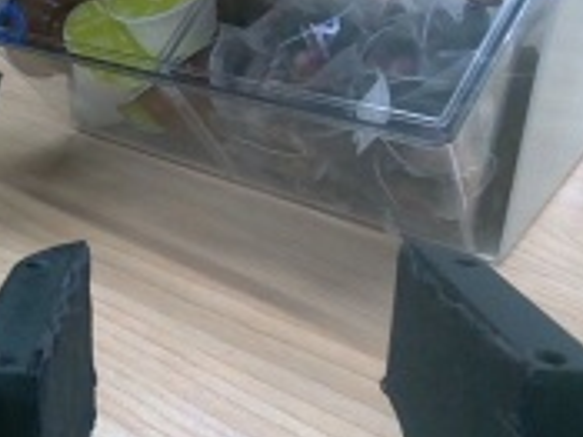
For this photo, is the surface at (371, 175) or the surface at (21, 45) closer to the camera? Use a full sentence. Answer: Of the surface at (21, 45) and the surface at (371, 175), the one nearer the lens is the surface at (371, 175).
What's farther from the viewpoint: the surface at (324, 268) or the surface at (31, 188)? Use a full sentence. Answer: Checking the surface at (324, 268) against the surface at (31, 188), the farther from the camera turns out to be the surface at (31, 188).
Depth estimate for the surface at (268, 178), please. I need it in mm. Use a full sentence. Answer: From where the picture was taken, the surface at (268, 178) is about 345 millimeters away.
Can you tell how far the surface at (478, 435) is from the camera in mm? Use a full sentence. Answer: From the lens, the surface at (478, 435) is about 83 millimeters away.
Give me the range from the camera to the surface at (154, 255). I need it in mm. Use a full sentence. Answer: From the look of it, the surface at (154, 255) is 326 millimeters from the camera.
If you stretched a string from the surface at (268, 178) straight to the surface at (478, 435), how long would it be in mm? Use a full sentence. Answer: The surface at (268, 178) and the surface at (478, 435) sit about 267 millimeters from each other.
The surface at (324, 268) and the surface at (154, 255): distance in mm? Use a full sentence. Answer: Between the surface at (324, 268) and the surface at (154, 255), the distance is 78 millimeters.
